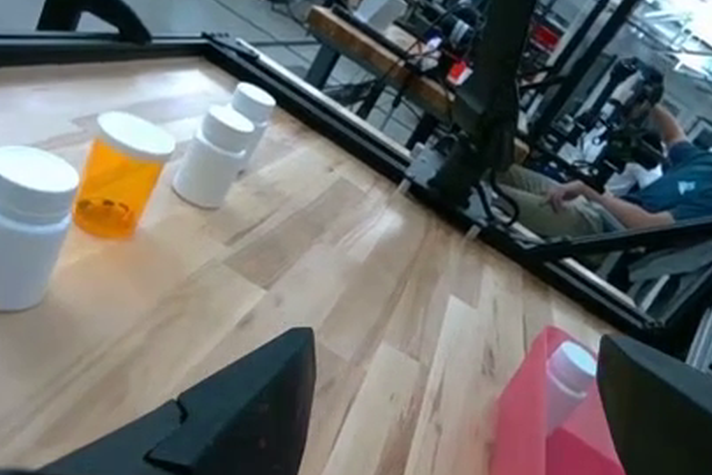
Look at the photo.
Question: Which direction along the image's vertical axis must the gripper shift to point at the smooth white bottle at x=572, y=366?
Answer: down

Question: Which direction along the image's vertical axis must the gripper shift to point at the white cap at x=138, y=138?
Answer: up

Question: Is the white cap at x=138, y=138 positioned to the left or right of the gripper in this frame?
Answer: left

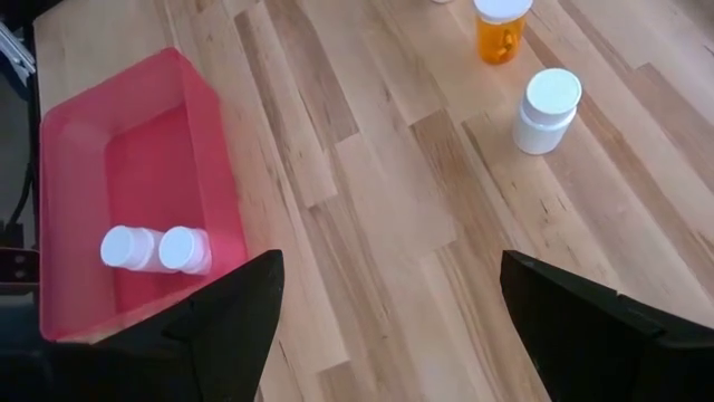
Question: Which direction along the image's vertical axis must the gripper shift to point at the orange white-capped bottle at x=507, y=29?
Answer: up

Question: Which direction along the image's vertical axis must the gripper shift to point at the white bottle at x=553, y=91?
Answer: up

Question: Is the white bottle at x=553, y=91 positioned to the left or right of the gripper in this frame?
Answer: right

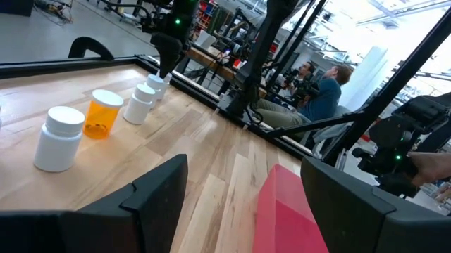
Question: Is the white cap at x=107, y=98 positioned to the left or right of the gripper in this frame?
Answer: left

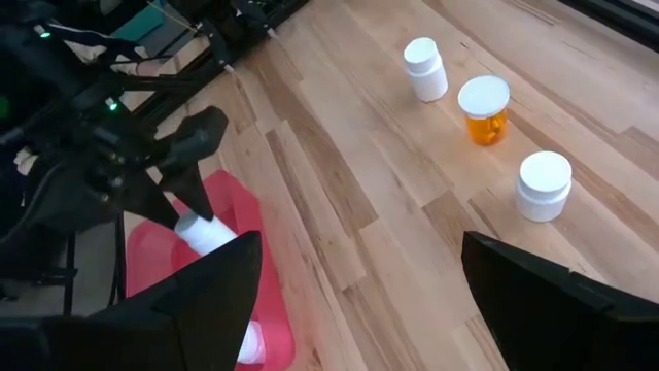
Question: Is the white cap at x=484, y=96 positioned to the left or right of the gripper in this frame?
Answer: right

